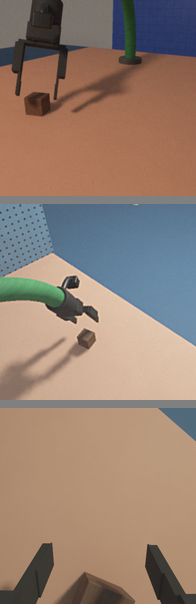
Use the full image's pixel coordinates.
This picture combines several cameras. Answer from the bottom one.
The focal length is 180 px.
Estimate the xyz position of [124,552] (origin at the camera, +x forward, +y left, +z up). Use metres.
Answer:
(0.164, -0.025, -0.044)

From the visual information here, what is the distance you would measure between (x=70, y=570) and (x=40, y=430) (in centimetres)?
13.6

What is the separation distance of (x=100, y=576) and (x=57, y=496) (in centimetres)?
8.2

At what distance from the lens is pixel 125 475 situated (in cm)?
17.8

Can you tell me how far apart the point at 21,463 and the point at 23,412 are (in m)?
0.054

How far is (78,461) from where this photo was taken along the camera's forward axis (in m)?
0.173

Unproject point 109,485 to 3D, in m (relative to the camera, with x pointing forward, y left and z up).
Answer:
(0.173, -0.011, 0.020)

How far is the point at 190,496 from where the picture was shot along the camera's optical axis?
0.607 feet

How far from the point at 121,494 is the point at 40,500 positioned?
0.077 metres

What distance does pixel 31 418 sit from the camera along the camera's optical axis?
0.173 m

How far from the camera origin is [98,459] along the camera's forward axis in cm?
17.6

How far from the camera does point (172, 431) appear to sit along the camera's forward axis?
0.644ft

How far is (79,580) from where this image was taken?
153 millimetres

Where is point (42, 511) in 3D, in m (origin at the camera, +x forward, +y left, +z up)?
(0.159, 0.050, -0.005)

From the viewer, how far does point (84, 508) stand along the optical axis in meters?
0.165

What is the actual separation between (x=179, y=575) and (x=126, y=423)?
16.4 centimetres

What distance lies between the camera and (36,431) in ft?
0.563
